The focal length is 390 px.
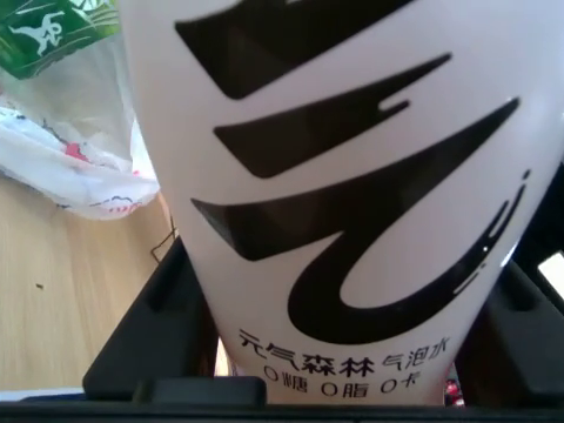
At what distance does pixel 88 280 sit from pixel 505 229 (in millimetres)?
356

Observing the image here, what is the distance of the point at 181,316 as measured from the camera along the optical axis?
8.2 centimetres

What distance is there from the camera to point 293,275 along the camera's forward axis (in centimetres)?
6.1

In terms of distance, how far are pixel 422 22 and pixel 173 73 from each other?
0.030 m

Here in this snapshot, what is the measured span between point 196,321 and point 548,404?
0.216 feet

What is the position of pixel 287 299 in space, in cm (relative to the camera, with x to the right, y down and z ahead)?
(0.1, 1.5, 6.4)

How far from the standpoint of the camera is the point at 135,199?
35.5 centimetres

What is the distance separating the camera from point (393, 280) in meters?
0.060

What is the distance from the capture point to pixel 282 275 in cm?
6.1

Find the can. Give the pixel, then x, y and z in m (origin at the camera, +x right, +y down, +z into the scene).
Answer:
[361,176], at (0.010, -0.004, 0.050)

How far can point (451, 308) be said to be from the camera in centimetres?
6.7

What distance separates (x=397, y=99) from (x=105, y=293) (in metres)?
0.370

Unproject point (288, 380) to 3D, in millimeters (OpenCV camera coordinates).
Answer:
(1, 34, 78)

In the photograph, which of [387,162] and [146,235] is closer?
[387,162]

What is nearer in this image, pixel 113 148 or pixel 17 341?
pixel 17 341

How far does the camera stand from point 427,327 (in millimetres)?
68

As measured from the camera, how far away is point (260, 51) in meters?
0.044

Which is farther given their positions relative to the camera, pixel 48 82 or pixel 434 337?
pixel 48 82
